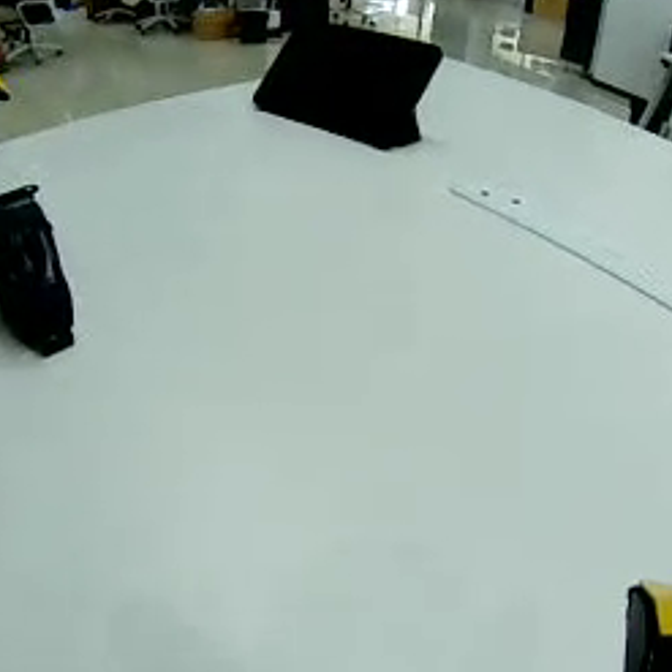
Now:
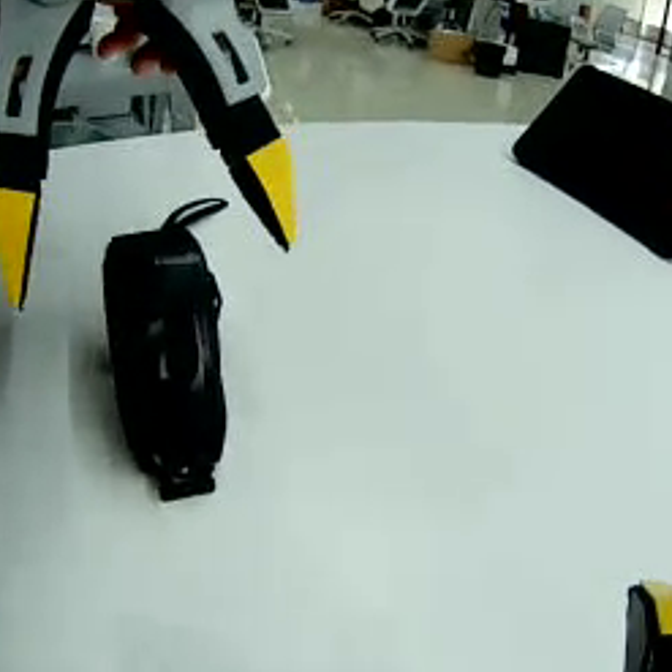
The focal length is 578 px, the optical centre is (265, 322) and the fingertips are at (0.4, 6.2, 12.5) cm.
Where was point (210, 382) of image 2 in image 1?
[56, 272]
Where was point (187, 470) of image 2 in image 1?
[54, 332]
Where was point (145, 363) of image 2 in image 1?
[14, 262]
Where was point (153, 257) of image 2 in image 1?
[5, 205]
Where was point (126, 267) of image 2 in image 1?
out of view
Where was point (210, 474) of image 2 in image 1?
[70, 330]
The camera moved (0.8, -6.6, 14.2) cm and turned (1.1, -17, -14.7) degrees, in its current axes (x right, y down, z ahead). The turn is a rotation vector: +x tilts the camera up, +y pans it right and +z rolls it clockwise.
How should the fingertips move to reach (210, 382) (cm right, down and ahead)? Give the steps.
Match in image 1: (56, 272)
Lens distortion: small
Without the rotation = (56, 272) rotated by (-1.1, 17, 14.7) degrees = (251, 258)
Disparity in y = 258 - 382 = -124 px
Pixels from centre = 258 - 322 = -64 px
Depth = (focal length * move down - pixels from centre * move ahead) / disparity = (578 * (-6.6) - (-64) * 14.2) / (-124) = (-3814.8 - (-908.8)) / (-124) = -2906 / (-124) = 23.4 cm
Right of the camera = (x - centre x) * depth / focal length = (210 - 265) * 23.4 / 578 = -2.2 cm
Down from the camera = (y - centre y) * depth / focal length = (382 - 322) * 23.4 / 578 = 2.4 cm
Offset = (right, down, depth) - fingertips = (-2.2, 2.4, 23.4) - (0.4, 6.2, 12.5) = (-2.6, -3.8, 10.9) cm
Would closing now pinch that exact spot? no
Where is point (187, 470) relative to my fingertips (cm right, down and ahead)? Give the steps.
Match in image 1: (54, 332)
Lens distortion: small
Without the rotation = (54, 332) rotated by (-1.1, 17, 14.7) degrees = (235, 313)
Disparity in y = 313 - 470 = -157 px
Pixels from centre = 313 - 322 = -9 px
Depth = (focal length * move down - pixels from centre * move ahead) / disparity = (578 * (-6.6) - (-9) * 14.2) / (-157) = (-3814.8 - (-127.8)) / (-157) = -3687 / (-157) = 23.5 cm
Right of the camera ≈ -3.2 cm
Down from the camera ≈ 6.2 cm
Offset = (right, down, depth) - fingertips = (-3.2, 6.2, 23.5) - (0.4, 6.2, 12.5) = (-3.6, 0.0, 11.0) cm
Would closing now pinch that exact spot? no
